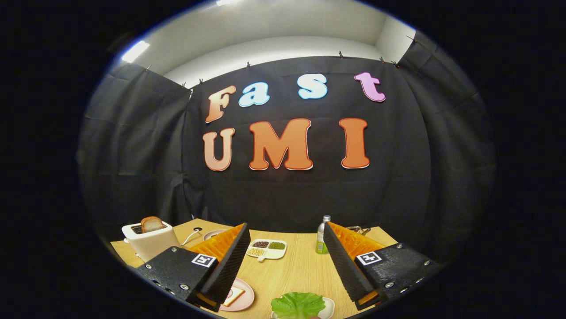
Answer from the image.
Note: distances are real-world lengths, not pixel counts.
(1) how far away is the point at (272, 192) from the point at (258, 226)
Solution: approximately 281 millimetres
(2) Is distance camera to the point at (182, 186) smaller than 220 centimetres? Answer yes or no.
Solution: yes
